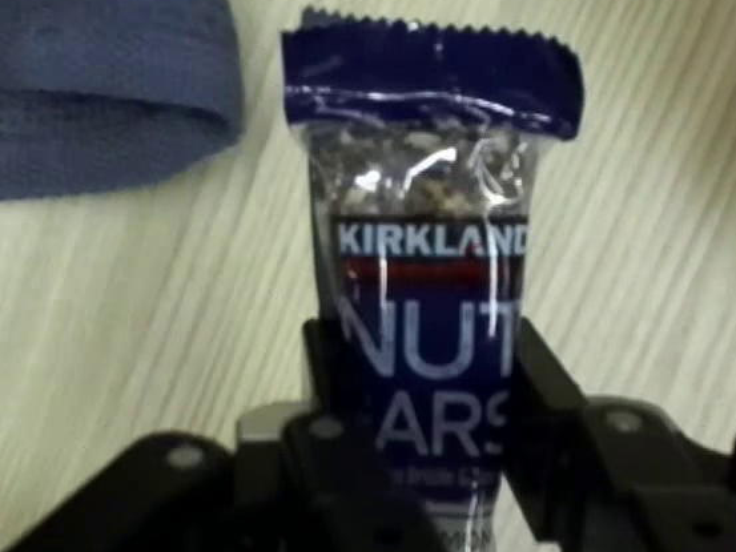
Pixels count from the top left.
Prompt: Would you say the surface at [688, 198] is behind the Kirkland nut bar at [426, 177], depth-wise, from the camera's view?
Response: yes

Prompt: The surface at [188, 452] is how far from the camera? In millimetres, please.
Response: 120mm

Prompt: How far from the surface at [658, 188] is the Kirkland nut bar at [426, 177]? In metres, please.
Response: 0.162m

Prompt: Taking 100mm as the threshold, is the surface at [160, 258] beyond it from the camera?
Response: yes

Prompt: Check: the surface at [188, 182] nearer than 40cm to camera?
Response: yes

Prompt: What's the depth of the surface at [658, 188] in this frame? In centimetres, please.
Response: 28.8cm

